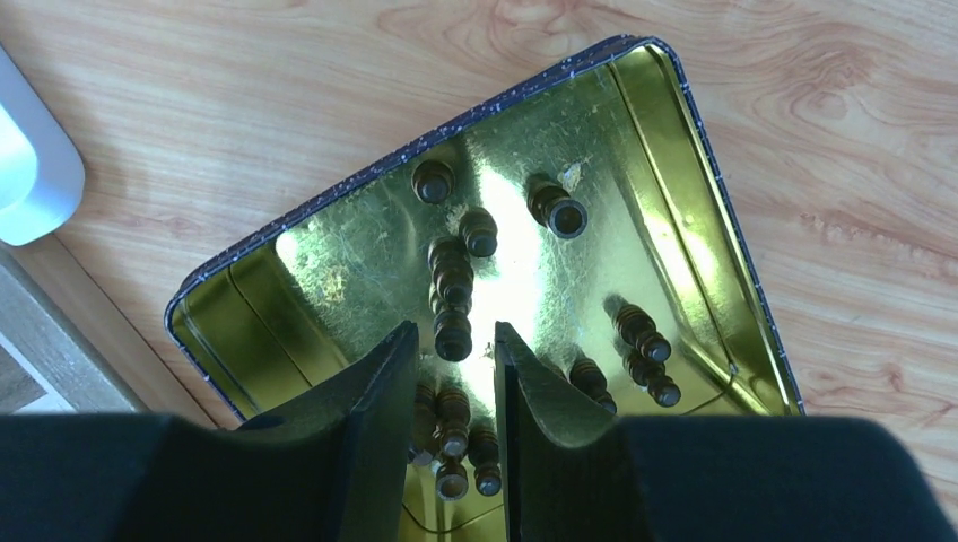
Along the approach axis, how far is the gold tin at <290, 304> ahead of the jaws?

Around 3.6 centimeters

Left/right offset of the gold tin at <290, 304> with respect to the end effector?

Left 6.9 centimeters

